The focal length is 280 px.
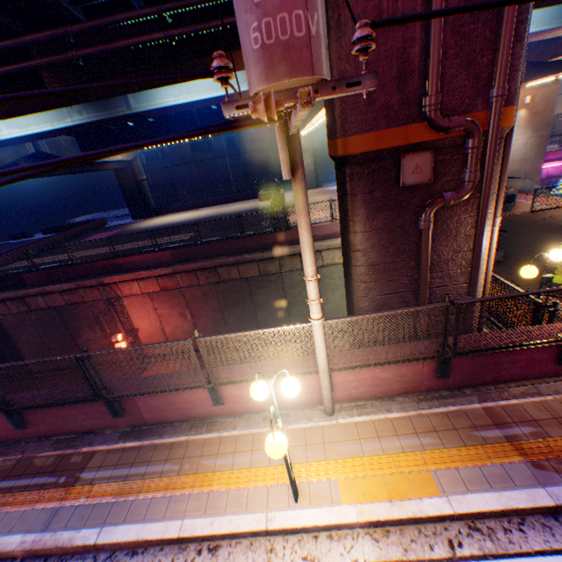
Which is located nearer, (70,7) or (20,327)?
(70,7)

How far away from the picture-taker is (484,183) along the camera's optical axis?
5.30 metres

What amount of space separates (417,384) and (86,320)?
19.2 meters

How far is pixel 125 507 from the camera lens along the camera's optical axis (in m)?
4.86

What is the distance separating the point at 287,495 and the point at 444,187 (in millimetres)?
6325

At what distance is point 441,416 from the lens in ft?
17.7

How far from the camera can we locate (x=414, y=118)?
16.6 ft

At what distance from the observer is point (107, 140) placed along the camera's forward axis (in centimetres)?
2392

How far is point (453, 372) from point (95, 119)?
17.5 m

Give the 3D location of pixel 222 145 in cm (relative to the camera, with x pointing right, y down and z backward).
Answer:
(-894, -2078, -4303)

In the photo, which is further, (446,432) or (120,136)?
(120,136)

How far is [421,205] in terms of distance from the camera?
5770 mm

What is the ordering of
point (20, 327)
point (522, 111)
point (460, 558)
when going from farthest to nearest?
point (522, 111)
point (20, 327)
point (460, 558)

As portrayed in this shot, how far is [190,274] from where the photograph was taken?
16297mm

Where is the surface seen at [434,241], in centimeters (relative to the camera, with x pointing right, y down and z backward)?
(331, -86, -608)

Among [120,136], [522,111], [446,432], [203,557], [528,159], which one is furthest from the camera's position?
[120,136]

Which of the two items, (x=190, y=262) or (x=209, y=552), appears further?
(x=190, y=262)

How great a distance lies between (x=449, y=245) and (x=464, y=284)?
3.66 ft

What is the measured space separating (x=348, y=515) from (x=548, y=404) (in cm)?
429

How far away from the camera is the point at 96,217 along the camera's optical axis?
5041 cm

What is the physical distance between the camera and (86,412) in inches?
244

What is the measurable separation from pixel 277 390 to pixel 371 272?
3301 mm

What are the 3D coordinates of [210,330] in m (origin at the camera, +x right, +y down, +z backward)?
(-4.52, 3.17, -17.97)
